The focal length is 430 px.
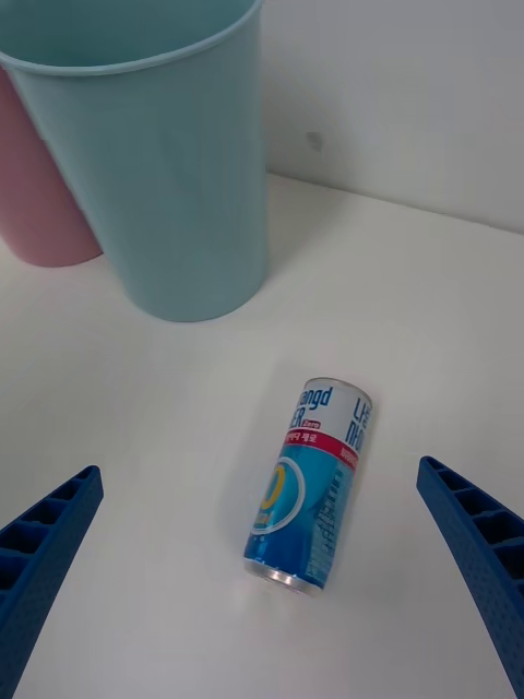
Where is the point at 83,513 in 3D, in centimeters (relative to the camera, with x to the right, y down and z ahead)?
(-4.9, 4.6, 12.0)

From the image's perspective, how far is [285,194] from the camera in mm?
488

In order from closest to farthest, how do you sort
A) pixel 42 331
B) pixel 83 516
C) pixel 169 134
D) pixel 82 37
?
pixel 83 516 < pixel 169 134 < pixel 82 37 < pixel 42 331

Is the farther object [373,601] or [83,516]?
[373,601]

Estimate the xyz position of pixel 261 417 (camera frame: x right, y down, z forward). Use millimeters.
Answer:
(3, 52, 347)

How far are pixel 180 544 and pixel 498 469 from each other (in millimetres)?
237

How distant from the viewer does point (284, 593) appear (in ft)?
0.920

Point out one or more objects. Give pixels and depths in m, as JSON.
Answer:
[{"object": "can", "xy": [307, 485], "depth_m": 0.268}]

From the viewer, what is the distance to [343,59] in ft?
1.263

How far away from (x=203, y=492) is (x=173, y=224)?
0.644 feet

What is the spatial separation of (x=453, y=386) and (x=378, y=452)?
0.088 meters

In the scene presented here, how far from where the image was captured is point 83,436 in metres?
0.348

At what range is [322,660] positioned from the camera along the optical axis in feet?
0.854

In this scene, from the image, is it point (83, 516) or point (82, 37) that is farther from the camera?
point (82, 37)

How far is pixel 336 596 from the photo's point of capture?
27.8 centimetres

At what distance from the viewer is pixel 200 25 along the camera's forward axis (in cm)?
31.3

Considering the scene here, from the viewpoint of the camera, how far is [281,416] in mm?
347

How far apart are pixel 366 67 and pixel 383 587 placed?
424 millimetres
